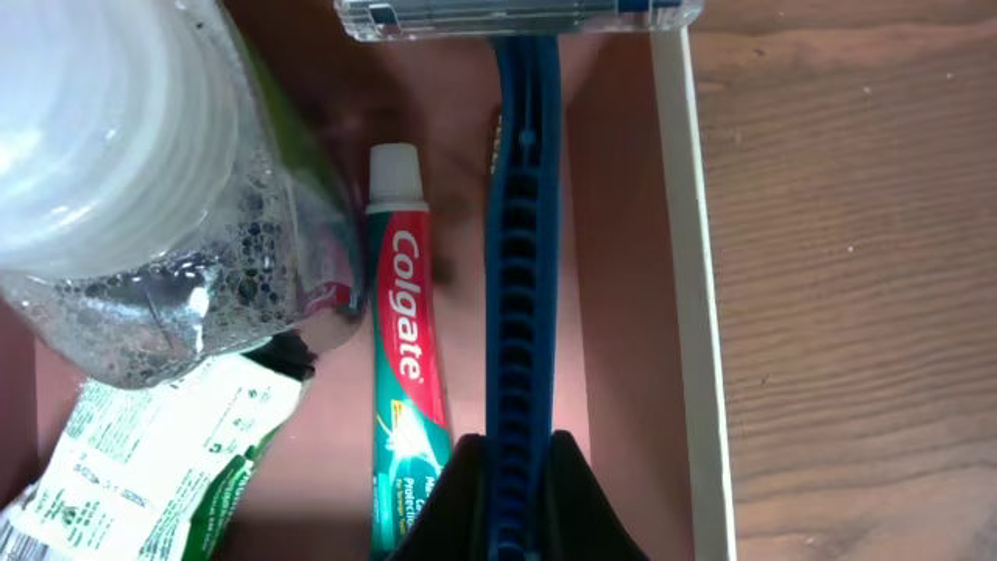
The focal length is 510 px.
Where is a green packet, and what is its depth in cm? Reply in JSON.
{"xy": [133, 497], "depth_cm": 13.6}
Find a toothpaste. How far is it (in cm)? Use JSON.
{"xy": [410, 404], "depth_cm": 16.4}
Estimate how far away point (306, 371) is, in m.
0.161
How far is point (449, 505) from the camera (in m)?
0.066
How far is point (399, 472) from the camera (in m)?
0.164
